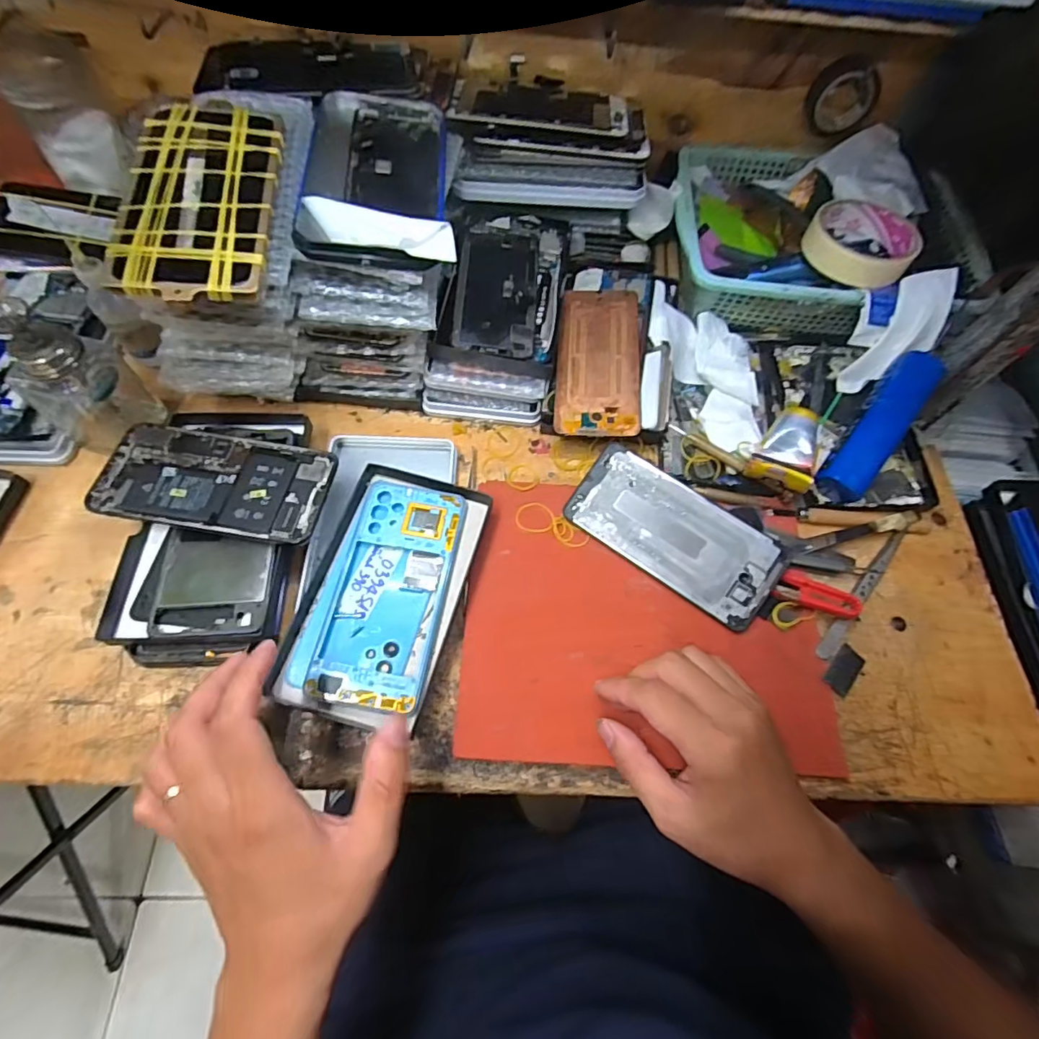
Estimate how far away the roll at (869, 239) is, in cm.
46.3
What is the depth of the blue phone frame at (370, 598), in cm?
36.5
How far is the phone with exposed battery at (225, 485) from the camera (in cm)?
38.0
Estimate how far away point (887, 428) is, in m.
0.415
